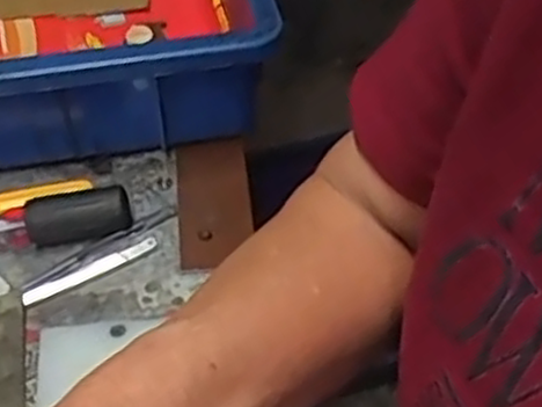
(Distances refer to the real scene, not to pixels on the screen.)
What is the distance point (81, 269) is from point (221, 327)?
0.403ft

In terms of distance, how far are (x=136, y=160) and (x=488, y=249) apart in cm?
26.9

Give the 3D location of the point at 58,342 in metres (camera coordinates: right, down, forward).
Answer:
(-0.095, 0.062, 0.377)

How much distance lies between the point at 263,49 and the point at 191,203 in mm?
90

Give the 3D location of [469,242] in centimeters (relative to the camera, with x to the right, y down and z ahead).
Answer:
(6.1, 1.2, 25.6)

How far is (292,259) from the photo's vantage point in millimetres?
335

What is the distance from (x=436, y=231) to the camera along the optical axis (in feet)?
0.872

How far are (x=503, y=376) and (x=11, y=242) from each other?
0.883ft

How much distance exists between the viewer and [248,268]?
337 millimetres

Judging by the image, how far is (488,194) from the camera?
0.247m

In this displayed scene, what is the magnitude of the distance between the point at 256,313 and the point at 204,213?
13.0 cm

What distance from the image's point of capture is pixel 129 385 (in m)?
0.285

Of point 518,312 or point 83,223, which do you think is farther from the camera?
point 83,223

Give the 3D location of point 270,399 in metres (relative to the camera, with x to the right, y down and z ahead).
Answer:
(0.000, 0.074, 0.317)

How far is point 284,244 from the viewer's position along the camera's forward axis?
0.343m

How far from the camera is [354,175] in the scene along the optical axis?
35.9 centimetres

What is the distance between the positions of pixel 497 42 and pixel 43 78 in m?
0.254

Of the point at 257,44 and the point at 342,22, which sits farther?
the point at 342,22

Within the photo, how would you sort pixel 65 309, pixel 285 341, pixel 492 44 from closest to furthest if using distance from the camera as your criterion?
pixel 492 44
pixel 285 341
pixel 65 309

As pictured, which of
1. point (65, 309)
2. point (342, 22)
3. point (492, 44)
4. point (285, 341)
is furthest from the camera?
point (342, 22)

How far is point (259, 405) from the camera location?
31.3cm

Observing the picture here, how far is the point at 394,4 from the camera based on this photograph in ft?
7.235

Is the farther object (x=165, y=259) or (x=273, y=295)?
(x=165, y=259)
